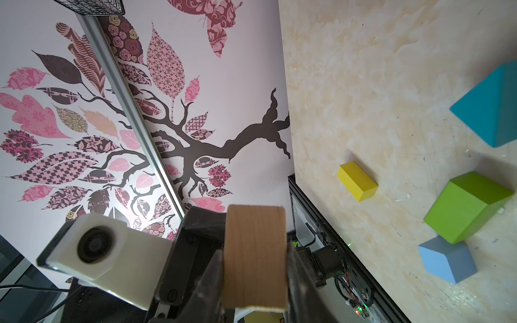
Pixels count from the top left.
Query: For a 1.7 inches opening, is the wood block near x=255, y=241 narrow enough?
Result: Yes.
